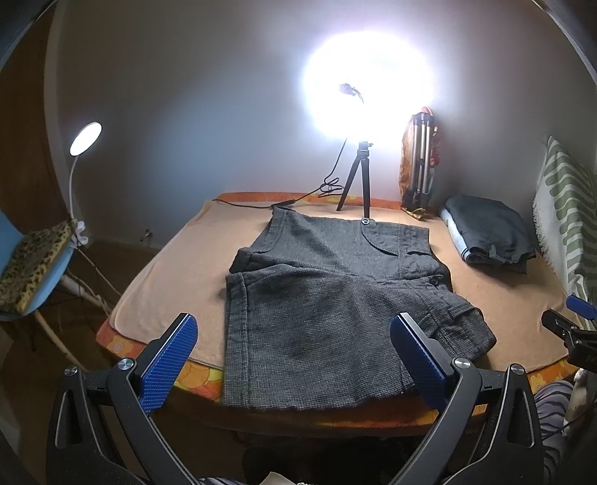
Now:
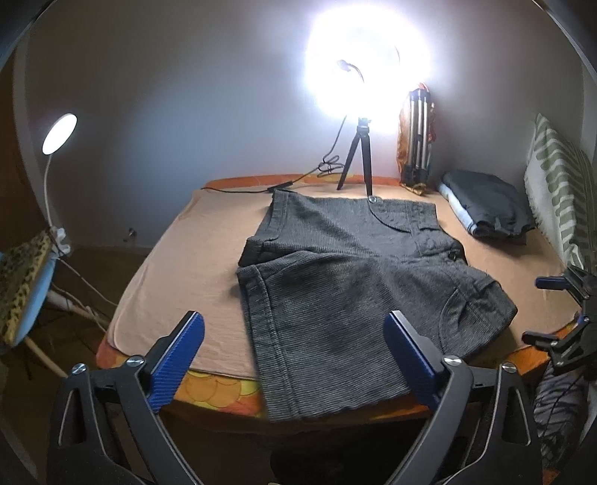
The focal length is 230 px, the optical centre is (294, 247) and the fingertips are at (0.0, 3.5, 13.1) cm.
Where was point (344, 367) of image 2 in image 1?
[300, 371]
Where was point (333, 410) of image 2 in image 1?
[280, 407]
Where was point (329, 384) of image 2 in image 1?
[283, 384]
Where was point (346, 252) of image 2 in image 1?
[324, 269]
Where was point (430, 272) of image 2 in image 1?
[403, 294]
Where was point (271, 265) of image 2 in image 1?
[254, 273]
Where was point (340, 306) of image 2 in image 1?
[307, 316]
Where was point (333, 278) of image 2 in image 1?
[306, 290]
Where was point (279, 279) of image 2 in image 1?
[259, 287]
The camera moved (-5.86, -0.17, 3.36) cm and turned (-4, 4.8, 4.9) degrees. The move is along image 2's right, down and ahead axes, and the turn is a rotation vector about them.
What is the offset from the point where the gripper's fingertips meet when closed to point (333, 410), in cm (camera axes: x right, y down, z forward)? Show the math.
Same point in image 1: (280, 407)
Lens distortion: too large to triangulate
Estimated depth ≈ 18.6 cm
Right of the camera ≈ 3.9 cm
Down from the camera ≈ 16.4 cm
Offset = (right, down, depth) - fingertips = (3.9, 16.4, 18.6) - (0.0, 3.5, 13.1) = (3.9, 12.9, 5.5) cm
Is that point where the fingertips would close? no
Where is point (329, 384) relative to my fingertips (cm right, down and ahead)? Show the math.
Same point in image 1: (283, 384)
Lens distortion: too large to triangulate
Estimated depth ≈ 21.4 cm
Right of the camera ≈ 3.8 cm
Down from the camera ≈ 14.8 cm
Offset = (right, down, depth) - fingertips = (3.8, 14.8, 21.4) - (0.0, 3.5, 13.1) = (3.8, 11.3, 8.3) cm
Is that point where the fingertips would close? no
